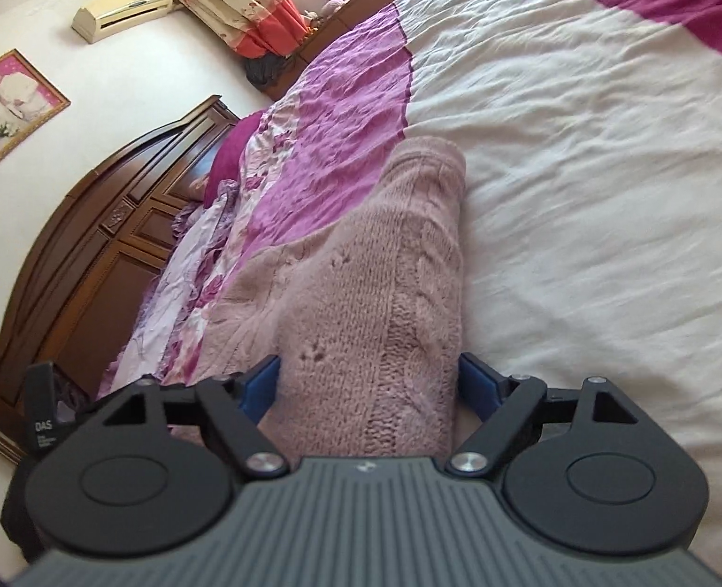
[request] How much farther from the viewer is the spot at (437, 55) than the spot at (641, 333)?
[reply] 14.2 inches
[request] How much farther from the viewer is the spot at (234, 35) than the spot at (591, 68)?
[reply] 66.5 inches
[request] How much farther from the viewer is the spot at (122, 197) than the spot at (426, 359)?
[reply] 41.2 inches
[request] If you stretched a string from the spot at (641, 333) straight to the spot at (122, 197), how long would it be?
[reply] 62.1 inches
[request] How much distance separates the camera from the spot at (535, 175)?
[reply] 6.8 inches
